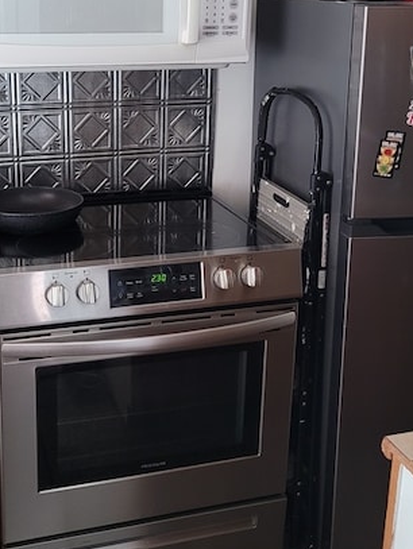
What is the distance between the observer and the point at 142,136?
8.51 feet

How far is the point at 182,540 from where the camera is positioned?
234 cm

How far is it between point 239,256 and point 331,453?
1.99 ft

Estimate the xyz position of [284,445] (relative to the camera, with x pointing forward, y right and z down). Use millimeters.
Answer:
(2371, 207, 458)

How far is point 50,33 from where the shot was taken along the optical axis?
2.02 metres

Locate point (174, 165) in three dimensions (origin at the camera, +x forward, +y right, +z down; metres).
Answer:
(2.66, -0.10, -0.34)

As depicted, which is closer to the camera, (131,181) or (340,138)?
(340,138)

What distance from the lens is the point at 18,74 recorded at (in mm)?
2391

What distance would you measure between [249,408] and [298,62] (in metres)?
0.92

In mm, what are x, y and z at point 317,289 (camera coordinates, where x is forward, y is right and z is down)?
(2270, 288, 37)

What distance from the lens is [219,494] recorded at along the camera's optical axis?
2.35 metres

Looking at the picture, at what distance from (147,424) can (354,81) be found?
988 millimetres

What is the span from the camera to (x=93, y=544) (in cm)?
225

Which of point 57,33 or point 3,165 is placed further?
point 3,165

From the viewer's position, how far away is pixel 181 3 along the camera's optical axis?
2109 millimetres

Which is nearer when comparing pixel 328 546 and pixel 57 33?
pixel 57 33

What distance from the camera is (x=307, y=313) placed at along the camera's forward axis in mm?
2290

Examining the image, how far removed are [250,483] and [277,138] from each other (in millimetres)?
968

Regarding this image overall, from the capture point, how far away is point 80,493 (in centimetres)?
218

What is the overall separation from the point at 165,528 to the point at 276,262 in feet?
2.50

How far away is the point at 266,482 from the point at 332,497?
181mm
